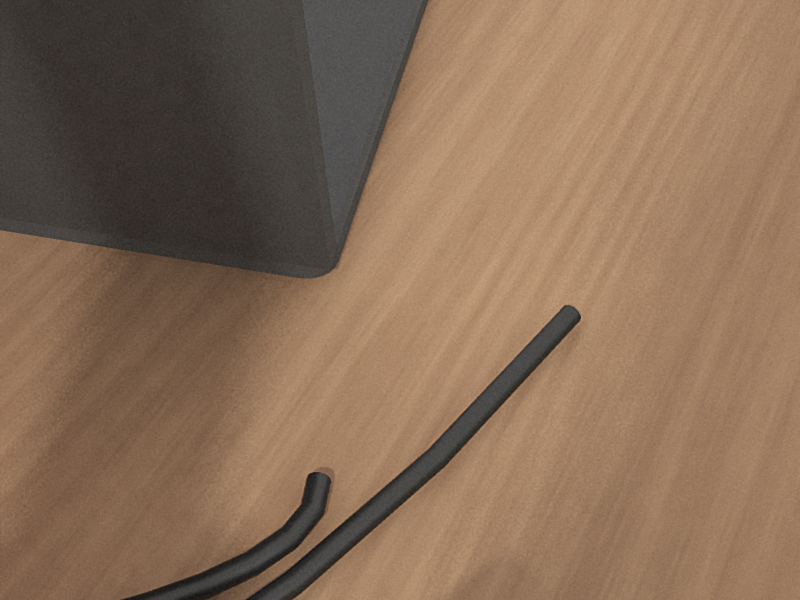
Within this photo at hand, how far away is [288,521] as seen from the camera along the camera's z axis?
0.320m

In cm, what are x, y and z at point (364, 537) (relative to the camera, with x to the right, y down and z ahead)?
(-0.9, 5.9, 32.0)

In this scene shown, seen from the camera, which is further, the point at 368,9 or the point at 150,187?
the point at 368,9

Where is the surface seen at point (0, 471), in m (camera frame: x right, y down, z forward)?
(-0.103, 0.044, 0.336)

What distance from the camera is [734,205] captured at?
1.355 ft

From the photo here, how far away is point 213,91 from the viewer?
0.315m

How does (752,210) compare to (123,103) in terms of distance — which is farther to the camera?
(752,210)

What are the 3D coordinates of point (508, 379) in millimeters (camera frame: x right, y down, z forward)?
(29, 22, 352)

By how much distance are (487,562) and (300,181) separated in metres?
0.109

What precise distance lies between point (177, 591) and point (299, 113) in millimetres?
117

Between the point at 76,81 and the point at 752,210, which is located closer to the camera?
the point at 76,81

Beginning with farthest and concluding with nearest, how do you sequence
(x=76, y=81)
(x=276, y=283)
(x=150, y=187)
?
(x=276, y=283) → (x=150, y=187) → (x=76, y=81)

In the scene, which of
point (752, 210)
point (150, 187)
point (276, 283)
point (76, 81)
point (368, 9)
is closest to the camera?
point (76, 81)

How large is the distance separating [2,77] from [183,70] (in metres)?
0.052

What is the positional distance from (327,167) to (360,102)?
34mm

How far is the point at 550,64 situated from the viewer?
464mm

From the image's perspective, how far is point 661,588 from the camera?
1.034 feet

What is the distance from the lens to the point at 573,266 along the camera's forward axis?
39.2 centimetres

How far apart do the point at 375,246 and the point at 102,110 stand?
0.100 metres

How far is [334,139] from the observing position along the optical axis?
41.3 centimetres

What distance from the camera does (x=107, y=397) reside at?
13.92 inches

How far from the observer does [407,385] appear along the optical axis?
358 millimetres

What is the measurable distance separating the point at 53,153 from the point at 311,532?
0.410 ft
